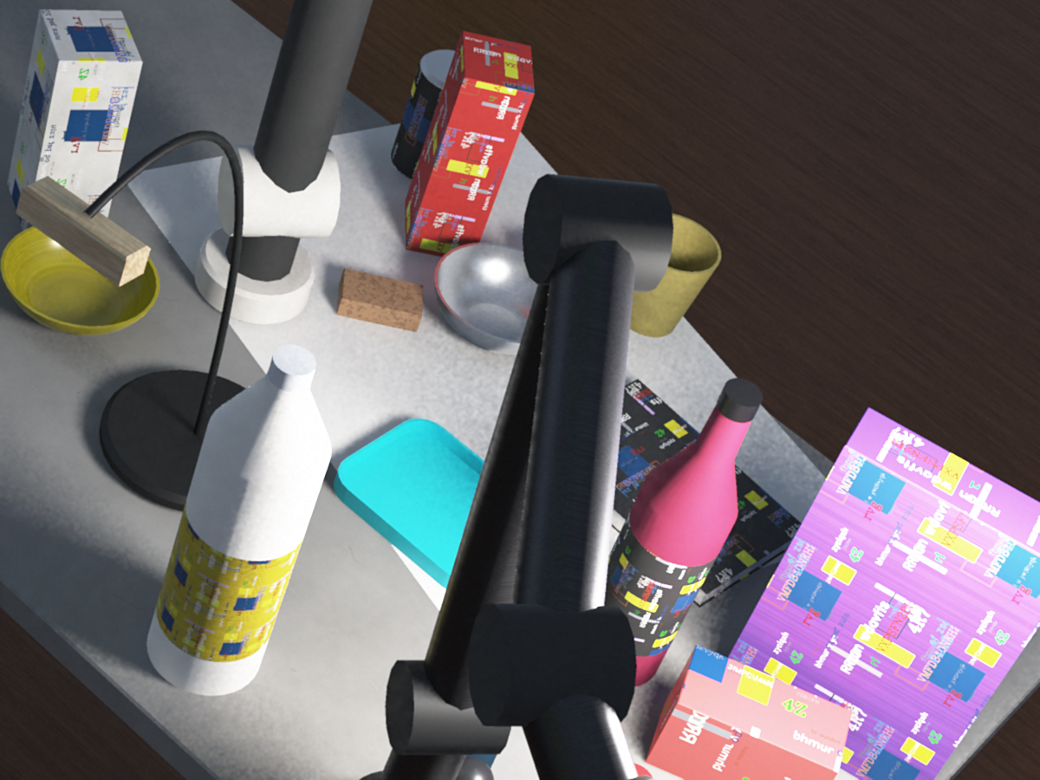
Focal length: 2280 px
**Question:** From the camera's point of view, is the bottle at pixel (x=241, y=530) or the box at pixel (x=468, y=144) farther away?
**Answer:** box

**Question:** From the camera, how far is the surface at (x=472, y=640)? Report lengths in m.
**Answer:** 1.22

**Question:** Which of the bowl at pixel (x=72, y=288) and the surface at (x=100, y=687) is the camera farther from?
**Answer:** bowl at pixel (x=72, y=288)

